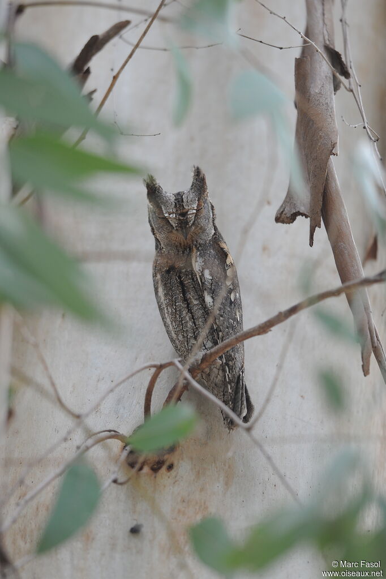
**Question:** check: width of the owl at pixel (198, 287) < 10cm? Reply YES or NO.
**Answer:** YES

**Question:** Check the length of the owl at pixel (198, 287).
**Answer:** Approximately 19.1cm

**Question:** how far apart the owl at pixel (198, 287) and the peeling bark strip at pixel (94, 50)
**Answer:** Approximately 20.1cm

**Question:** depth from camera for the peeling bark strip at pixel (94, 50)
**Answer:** Approximately 68.6cm

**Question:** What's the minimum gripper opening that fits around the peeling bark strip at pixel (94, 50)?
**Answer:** Approximately 1.2cm

